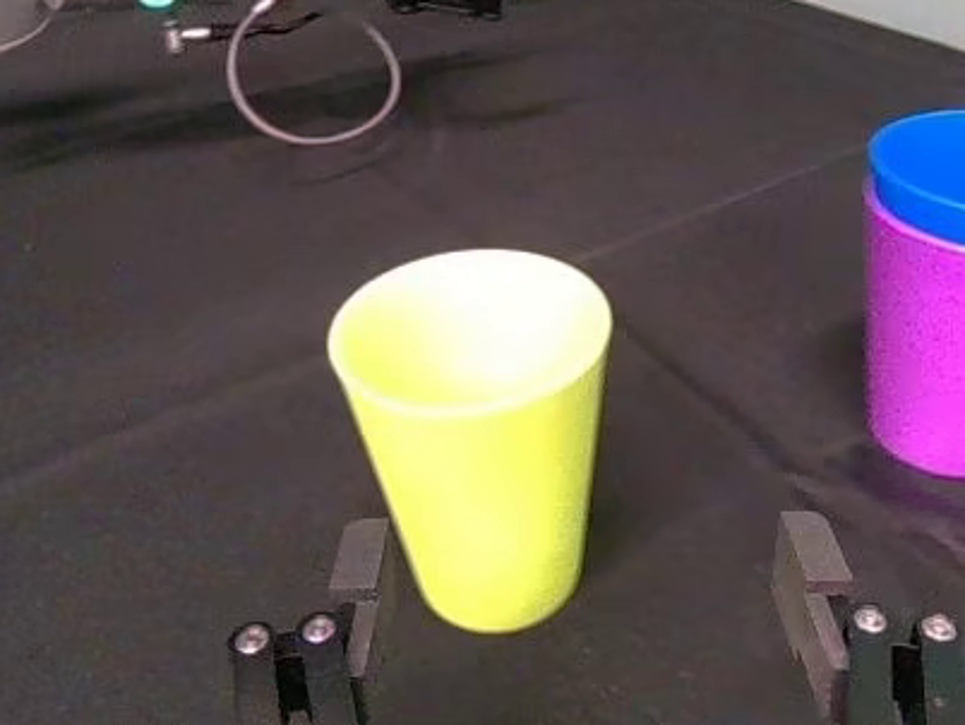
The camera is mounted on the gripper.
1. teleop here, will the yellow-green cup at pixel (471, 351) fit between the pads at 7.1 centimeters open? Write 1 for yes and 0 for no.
1
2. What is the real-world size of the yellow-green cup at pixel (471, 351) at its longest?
approximately 9.2 centimeters
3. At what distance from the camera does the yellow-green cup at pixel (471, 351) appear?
approximately 24.4 centimeters
